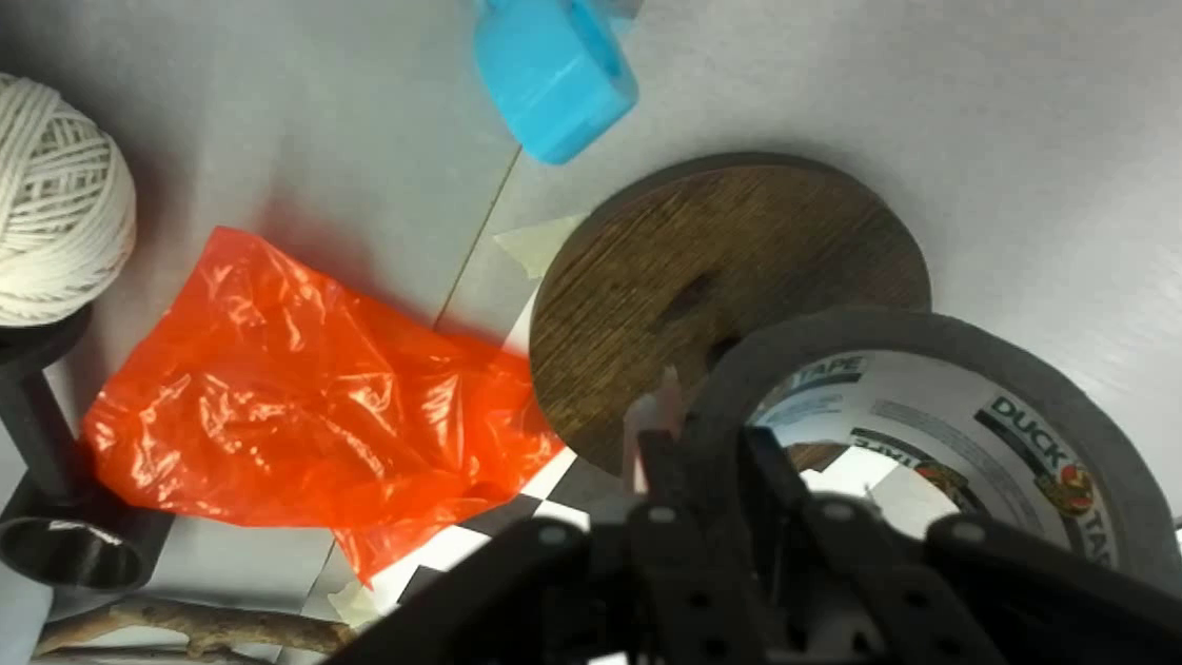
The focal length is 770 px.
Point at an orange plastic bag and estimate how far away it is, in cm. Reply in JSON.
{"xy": [324, 401], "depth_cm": 33.2}
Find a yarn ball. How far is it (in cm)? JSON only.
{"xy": [2, 200], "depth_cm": 21.9}
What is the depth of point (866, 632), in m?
0.096
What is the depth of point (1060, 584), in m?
0.107
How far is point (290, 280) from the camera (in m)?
0.283
